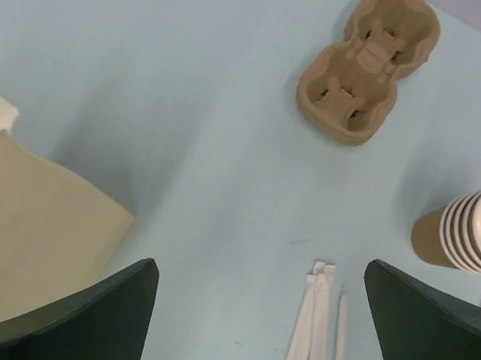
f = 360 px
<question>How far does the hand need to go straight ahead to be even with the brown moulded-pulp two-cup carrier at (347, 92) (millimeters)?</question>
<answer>338</answer>
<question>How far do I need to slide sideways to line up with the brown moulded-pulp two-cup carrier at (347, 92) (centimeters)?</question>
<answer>right by 10.7</answer>
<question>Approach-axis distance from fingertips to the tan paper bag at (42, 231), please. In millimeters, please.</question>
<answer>60</answer>
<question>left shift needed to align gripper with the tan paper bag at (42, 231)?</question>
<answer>Yes</answer>
